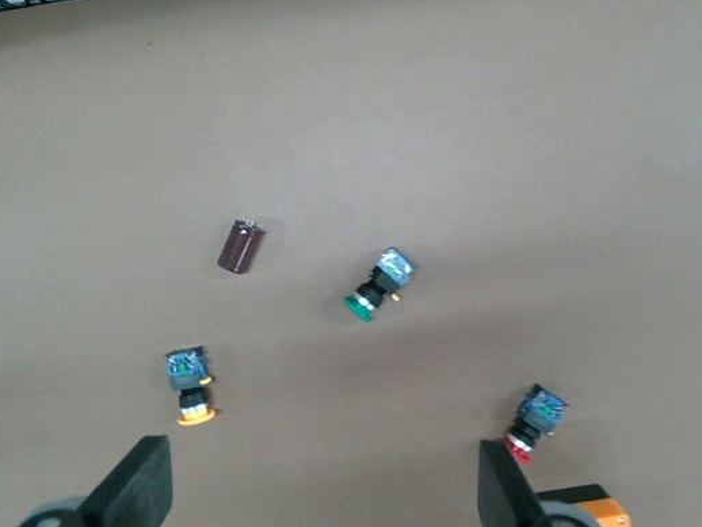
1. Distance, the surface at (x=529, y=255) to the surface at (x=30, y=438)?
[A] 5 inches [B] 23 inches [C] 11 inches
[B] 23 inches
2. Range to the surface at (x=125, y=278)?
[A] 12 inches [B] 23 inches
[B] 23 inches
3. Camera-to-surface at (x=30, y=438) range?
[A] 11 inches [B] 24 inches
[B] 24 inches
